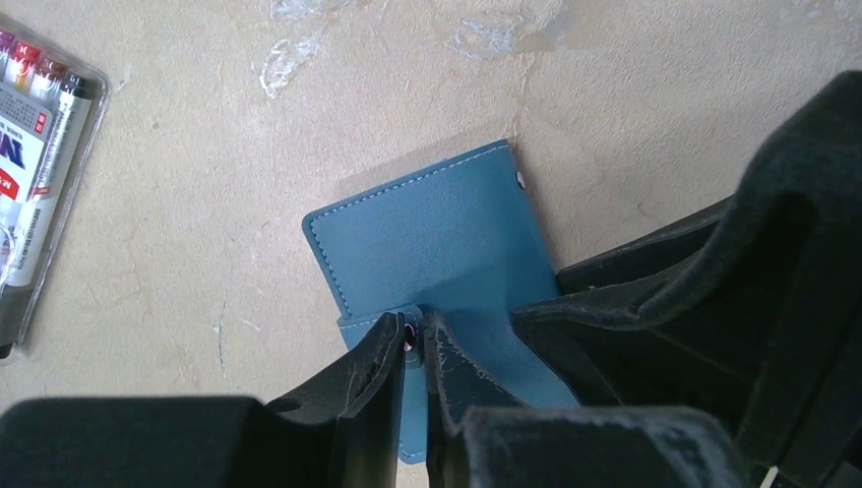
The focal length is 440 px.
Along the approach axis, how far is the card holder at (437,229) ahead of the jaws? Roughly 2.7 cm.
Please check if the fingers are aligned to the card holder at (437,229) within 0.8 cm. No
